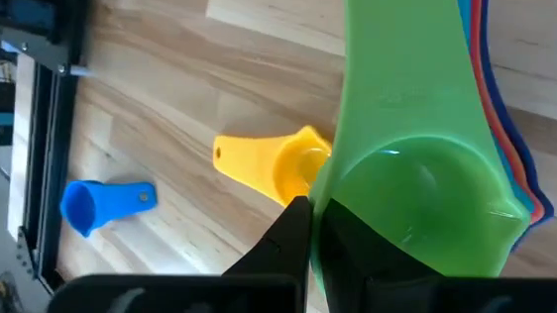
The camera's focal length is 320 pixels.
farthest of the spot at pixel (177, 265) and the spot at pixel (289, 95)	The spot at pixel (177, 265).
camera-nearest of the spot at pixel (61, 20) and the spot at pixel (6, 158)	The spot at pixel (61, 20).
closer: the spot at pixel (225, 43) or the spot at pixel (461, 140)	The spot at pixel (461, 140).
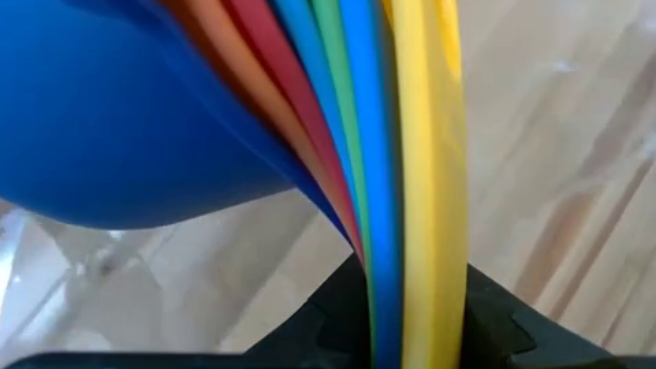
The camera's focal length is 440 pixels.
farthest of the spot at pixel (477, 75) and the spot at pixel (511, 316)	The spot at pixel (477, 75).
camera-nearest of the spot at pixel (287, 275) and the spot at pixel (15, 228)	The spot at pixel (15, 228).
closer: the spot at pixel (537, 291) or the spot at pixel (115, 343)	The spot at pixel (115, 343).
